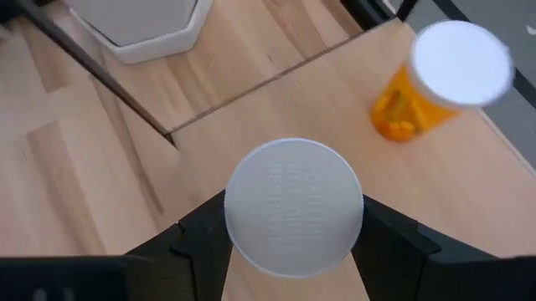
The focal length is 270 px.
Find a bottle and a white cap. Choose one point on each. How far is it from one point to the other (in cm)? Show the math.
Bottle: at (453, 78), depth: about 12.5 cm
White cap: at (295, 196), depth: about 8.5 cm
Offset across the image: about 9.1 cm
Depth offset = 12.5 - 8.5 = 4.0 cm
Distance = sqrt(offset across the image^2 + depth offset^2) = sqrt(9.1^2 + 4.0^2) = 9.9 cm
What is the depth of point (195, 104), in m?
0.246
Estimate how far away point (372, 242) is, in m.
0.082
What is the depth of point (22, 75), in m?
0.260
